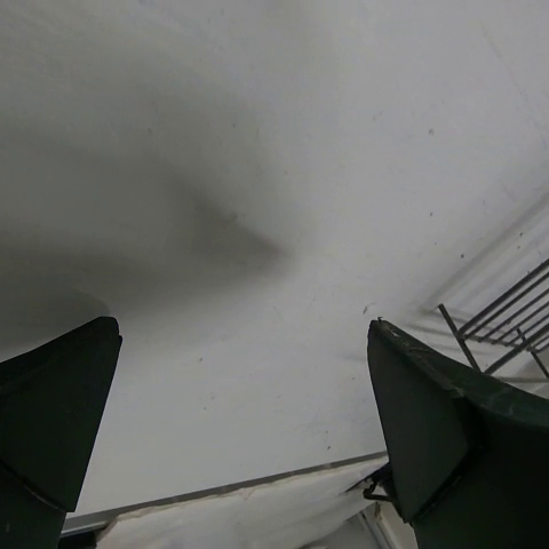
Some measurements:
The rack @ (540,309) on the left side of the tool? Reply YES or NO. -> NO
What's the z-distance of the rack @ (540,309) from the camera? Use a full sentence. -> The camera sees the rack @ (540,309) at a depth of 37.1 centimetres.
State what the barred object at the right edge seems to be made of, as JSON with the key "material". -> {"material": "metal"}
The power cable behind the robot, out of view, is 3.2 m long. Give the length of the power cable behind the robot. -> The power cable is 3.2 m long.
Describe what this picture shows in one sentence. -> Two dark gripper fingers reach over a mostly bare, speckled pale surface with a soft shadow on it, with part of a dark barred rack at the right edge.
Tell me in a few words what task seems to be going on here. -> Unclear; gripper open over a surface
